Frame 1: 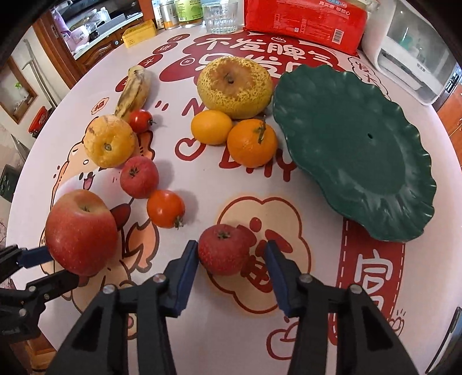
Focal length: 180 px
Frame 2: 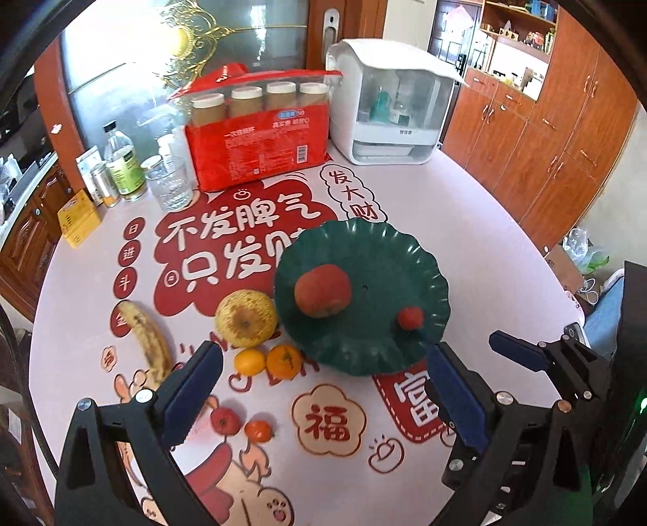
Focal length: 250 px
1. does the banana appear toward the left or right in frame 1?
left
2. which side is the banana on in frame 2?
left
